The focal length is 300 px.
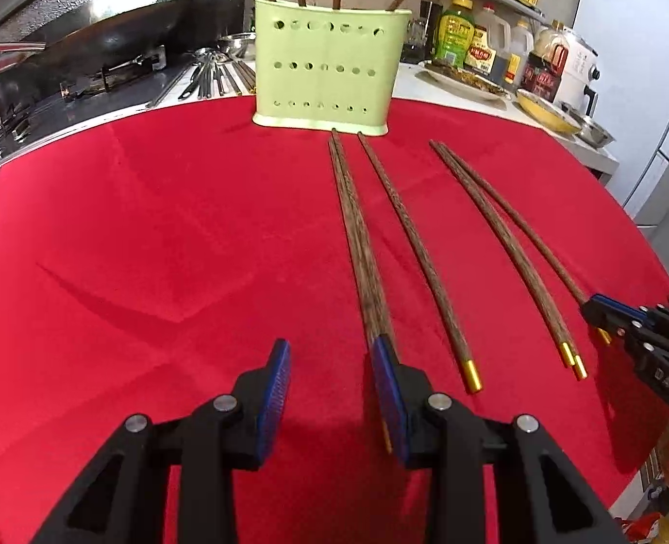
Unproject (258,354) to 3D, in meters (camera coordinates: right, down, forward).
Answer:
(-0.035, 0.038, 0.132)

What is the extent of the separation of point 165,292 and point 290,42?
0.754ft

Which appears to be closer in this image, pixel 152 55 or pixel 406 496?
pixel 406 496

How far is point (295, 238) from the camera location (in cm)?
17.9

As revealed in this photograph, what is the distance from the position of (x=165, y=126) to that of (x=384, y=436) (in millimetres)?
351

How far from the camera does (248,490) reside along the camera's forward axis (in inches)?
3.68

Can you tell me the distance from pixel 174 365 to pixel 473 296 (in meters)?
0.17

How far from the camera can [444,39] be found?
59.4 centimetres

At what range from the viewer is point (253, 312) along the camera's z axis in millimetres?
145

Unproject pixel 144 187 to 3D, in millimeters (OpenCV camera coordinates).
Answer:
(-152, -68, 198)

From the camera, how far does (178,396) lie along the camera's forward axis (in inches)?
4.45

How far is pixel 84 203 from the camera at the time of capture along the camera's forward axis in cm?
18.3

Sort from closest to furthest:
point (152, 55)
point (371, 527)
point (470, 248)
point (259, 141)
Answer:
point (371, 527) < point (470, 248) < point (259, 141) < point (152, 55)

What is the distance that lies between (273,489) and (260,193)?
182mm

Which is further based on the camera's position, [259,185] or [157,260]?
[259,185]

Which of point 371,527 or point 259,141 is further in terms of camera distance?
point 259,141

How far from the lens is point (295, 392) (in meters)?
0.12

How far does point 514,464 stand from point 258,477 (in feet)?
0.31

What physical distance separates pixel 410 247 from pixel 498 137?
296mm

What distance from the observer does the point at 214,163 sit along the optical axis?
22.4cm

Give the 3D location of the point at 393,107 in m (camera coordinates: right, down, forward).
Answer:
(0.077, -0.215, 0.344)

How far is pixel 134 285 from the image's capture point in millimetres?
145

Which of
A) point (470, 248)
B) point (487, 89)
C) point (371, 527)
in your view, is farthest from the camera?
point (487, 89)
